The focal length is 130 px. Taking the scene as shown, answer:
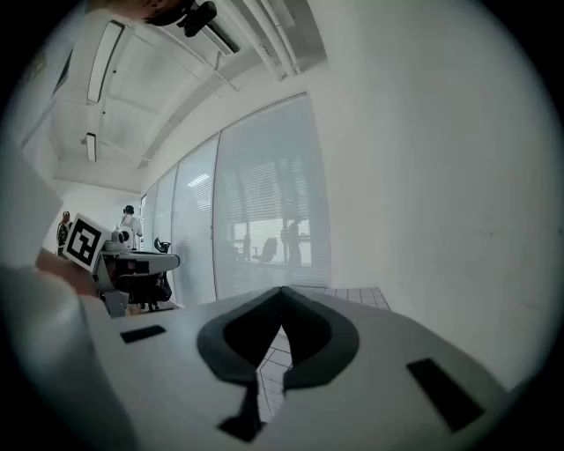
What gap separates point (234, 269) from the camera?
109.3 cm

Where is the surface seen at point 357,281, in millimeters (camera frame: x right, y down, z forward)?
(449, 347, 676)

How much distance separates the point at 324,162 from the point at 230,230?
93.7 cm

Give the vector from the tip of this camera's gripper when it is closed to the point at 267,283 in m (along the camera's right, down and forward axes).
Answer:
(-0.093, 0.410, 0.845)

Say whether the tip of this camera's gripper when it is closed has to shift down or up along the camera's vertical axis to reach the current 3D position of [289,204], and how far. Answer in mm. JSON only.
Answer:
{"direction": "up", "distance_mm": 176}

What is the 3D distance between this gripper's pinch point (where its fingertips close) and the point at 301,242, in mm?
779

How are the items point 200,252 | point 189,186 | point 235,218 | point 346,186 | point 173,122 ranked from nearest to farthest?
point 346,186, point 235,218, point 200,252, point 189,186, point 173,122

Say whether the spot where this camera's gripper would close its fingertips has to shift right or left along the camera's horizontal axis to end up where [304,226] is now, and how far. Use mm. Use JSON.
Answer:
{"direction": "right", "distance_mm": 165}

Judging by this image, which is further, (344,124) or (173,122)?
(173,122)

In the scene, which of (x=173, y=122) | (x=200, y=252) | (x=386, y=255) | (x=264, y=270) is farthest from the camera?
(x=173, y=122)

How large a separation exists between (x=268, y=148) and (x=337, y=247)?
93.3cm

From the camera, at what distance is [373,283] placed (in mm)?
635

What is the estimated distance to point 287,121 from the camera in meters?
0.98

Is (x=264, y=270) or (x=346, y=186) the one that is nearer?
(x=346, y=186)

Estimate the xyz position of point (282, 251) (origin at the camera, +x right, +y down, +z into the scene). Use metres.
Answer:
(0.012, 0.206, 0.920)

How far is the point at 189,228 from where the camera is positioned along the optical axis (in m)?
1.45

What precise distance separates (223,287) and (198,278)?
433 millimetres

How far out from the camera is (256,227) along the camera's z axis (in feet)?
3.36

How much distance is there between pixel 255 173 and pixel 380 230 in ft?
3.27

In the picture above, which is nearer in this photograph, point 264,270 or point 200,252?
point 264,270

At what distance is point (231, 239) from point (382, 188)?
118.6 cm

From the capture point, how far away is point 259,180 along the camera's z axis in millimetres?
1040

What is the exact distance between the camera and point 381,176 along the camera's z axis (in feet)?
2.16

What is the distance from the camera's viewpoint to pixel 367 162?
696mm

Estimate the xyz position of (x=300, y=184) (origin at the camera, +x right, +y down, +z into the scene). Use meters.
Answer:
(0.141, -0.263, 0.896)

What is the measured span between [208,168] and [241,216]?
80.6cm

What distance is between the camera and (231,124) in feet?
4.19
